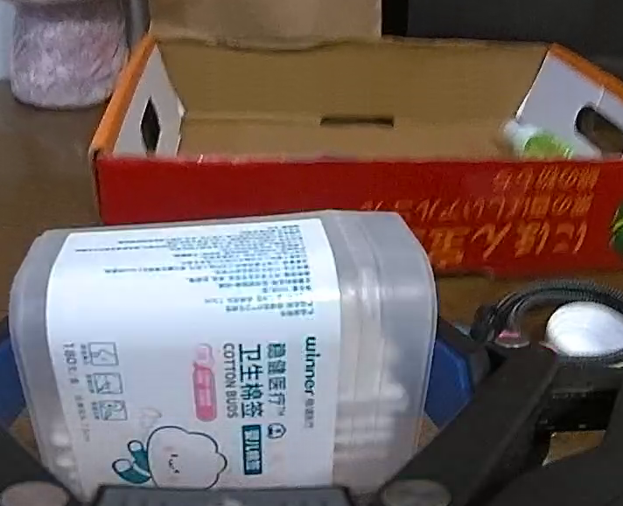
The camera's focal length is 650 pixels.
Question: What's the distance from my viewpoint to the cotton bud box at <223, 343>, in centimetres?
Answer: The camera is 10.1 centimetres from the cotton bud box at <223, 343>.

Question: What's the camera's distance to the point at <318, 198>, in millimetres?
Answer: 288 millimetres from the camera.

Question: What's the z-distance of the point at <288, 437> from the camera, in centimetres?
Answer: I'd say 10.8 centimetres.

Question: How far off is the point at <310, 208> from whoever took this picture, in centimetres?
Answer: The depth is 29.0 centimetres.

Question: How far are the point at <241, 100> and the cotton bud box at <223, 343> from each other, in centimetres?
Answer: roughly 41.7 centimetres

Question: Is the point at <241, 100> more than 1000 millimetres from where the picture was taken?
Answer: no

